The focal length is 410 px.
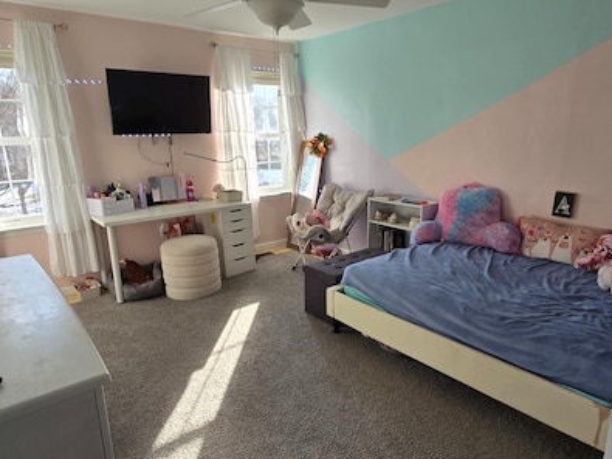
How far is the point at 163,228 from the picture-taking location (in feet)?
13.4

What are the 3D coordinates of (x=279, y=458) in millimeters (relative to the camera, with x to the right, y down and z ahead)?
(-112, 987, 1792)

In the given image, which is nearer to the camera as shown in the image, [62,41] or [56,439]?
[56,439]

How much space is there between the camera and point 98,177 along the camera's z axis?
371 centimetres

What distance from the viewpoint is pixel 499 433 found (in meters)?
1.89

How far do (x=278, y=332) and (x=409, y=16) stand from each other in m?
2.87

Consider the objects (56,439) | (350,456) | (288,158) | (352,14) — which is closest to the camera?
(56,439)

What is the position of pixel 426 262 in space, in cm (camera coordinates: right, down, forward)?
(83, 23, 281)

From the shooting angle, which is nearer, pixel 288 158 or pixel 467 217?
pixel 467 217

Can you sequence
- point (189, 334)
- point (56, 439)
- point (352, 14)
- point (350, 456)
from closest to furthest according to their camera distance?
point (56, 439), point (350, 456), point (189, 334), point (352, 14)

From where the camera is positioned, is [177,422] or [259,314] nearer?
[177,422]

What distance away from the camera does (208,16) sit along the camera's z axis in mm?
3542

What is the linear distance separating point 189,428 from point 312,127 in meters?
3.57

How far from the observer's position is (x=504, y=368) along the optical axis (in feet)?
6.02

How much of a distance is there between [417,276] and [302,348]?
866mm

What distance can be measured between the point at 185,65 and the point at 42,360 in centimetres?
340

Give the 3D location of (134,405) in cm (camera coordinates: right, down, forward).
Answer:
(-89, 91, 216)

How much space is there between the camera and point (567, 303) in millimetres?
2142

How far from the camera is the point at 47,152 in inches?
130

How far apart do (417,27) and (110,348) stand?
136 inches

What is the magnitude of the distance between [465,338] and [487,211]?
150 centimetres

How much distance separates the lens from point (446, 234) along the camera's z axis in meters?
3.35

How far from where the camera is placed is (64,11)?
3325 millimetres
